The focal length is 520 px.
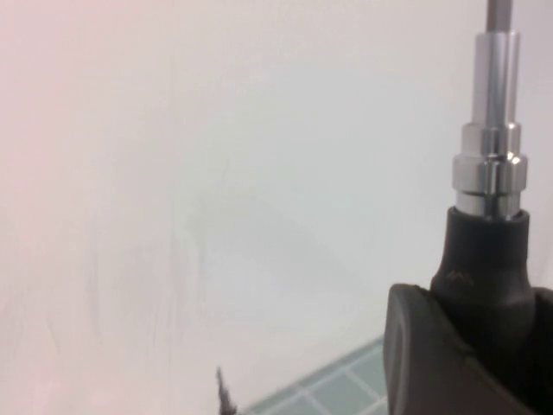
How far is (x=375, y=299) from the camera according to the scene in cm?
46.8

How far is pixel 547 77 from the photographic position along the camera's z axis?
0.539 m

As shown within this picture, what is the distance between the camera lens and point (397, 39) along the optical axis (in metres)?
0.361

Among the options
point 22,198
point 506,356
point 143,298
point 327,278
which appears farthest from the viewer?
point 327,278

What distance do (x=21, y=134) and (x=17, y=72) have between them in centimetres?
2.6

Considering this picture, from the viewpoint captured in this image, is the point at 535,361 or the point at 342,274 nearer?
the point at 535,361

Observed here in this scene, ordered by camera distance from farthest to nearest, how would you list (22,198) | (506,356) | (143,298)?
1. (143,298)
2. (22,198)
3. (506,356)

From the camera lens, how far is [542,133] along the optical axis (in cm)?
57.2

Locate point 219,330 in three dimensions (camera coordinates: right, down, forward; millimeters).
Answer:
(-35, 73, 345)

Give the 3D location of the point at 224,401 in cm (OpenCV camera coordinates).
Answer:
(-3.5, 12.9, 37.4)

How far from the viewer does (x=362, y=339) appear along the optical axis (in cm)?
47.5

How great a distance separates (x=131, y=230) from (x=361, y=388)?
0.243 meters

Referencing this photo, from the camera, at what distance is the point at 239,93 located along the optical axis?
11.30 inches

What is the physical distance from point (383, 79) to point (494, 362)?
11.52 inches

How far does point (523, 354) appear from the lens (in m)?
0.108

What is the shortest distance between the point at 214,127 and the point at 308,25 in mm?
82

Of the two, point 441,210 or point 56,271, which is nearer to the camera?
point 56,271

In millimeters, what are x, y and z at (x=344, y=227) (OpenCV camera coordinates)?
(54, 7, 396)

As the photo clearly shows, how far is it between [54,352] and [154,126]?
12.6 cm

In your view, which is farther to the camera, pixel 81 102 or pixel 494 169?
pixel 81 102

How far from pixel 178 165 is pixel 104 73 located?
61 millimetres

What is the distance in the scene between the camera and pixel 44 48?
21.6 cm

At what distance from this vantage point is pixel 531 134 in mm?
557
